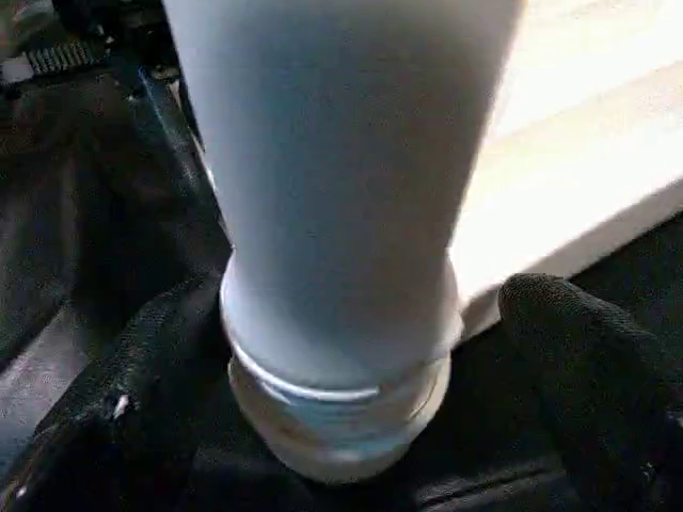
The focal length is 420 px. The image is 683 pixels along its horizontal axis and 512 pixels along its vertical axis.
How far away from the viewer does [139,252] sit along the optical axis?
183mm

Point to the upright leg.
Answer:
(332, 213)

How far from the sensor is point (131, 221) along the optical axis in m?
0.195
